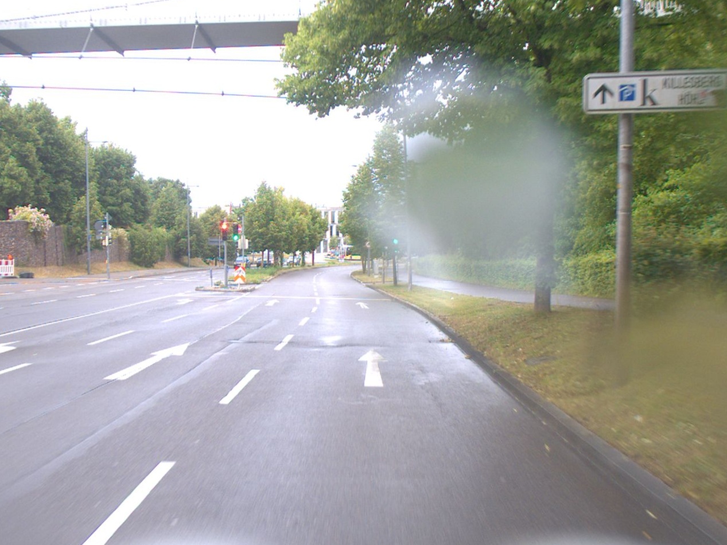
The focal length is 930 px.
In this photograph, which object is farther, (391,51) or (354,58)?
(354,58)

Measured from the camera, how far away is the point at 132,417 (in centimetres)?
910

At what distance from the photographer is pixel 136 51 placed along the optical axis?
25.2m

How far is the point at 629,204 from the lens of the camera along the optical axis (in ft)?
106

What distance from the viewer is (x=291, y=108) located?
1617cm

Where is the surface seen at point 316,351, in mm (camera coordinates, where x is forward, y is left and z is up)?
(16005, 809, -1292)

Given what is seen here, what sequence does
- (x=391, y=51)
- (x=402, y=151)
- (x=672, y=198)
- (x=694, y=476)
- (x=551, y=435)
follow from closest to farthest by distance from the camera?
(x=694, y=476), (x=551, y=435), (x=391, y=51), (x=672, y=198), (x=402, y=151)

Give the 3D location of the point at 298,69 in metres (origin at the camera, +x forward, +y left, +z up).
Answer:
(16.80, 1.19, 3.51)

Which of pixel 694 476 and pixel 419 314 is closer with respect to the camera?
pixel 694 476

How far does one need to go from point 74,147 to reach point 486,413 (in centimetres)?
7409

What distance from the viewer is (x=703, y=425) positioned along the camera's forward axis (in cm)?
713

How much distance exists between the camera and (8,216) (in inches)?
2734

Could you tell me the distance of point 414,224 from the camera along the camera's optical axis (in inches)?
2056

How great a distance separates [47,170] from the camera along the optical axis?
77.1 metres

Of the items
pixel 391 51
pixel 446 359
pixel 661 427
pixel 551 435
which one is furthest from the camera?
pixel 446 359

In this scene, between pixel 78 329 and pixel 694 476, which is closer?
pixel 694 476

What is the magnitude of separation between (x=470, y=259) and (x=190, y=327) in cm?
4378

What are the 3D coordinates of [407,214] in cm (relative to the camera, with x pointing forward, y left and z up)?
(5317, -253, 318)

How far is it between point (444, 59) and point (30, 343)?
895 centimetres

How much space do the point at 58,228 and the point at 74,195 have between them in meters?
9.64

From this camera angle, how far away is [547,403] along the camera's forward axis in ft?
31.7

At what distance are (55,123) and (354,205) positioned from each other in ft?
112

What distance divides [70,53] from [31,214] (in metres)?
39.3
